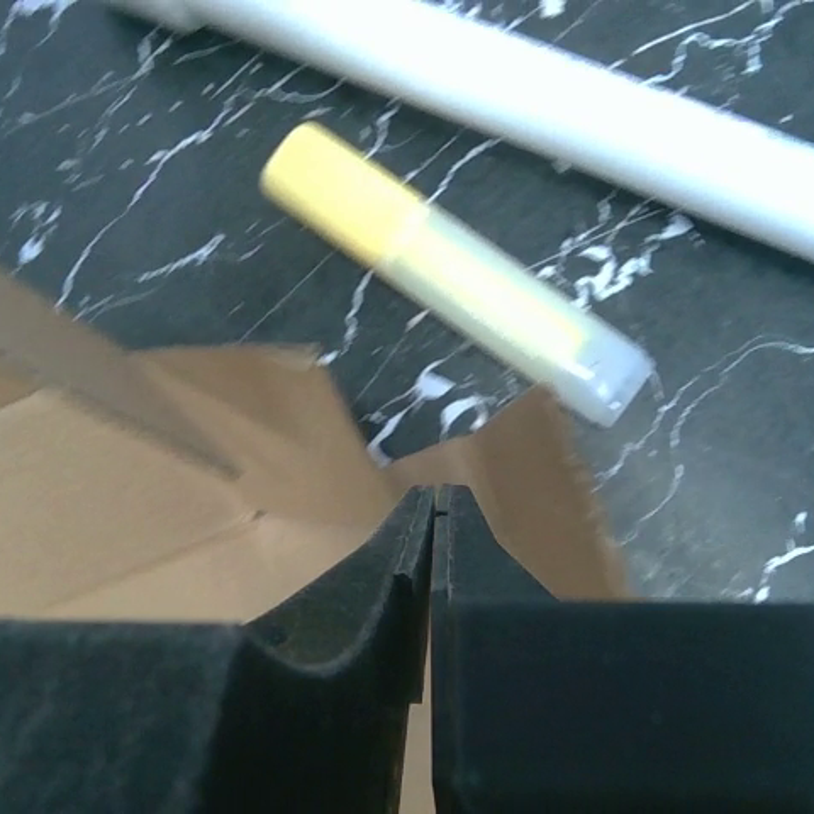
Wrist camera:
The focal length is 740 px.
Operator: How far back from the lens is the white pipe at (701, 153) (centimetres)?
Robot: 18.3cm
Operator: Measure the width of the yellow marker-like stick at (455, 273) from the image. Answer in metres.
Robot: 0.024m
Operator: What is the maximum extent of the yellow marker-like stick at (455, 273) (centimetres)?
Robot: 11.8cm
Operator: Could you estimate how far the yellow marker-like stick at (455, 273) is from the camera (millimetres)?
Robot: 196mm
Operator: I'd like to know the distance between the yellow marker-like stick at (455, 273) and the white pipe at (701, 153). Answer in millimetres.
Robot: 69mm
